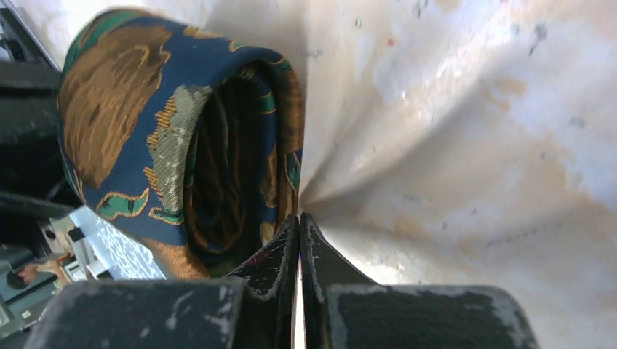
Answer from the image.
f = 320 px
Question: The fabric at pixel (180, 103) width?
Answer: The width of the fabric at pixel (180, 103) is 91 mm.

Question: Checking: how far is the fabric at pixel (180, 103) from my camera right now?
Answer: The picture puts the fabric at pixel (180, 103) at a depth of 86 mm.

